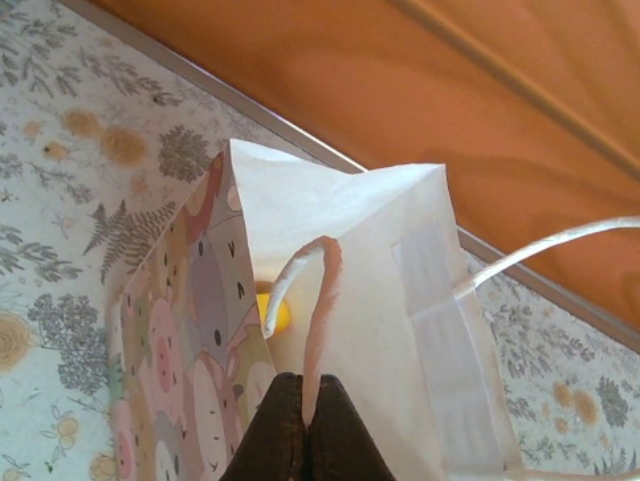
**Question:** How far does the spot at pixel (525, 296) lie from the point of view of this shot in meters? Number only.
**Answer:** 0.669

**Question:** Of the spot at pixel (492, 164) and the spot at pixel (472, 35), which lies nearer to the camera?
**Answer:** spot at pixel (472, 35)

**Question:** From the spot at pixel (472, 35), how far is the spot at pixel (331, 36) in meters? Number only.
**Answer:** 0.132

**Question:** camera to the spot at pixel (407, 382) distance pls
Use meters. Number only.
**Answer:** 0.252

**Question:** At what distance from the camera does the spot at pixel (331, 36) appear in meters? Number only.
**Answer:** 0.502

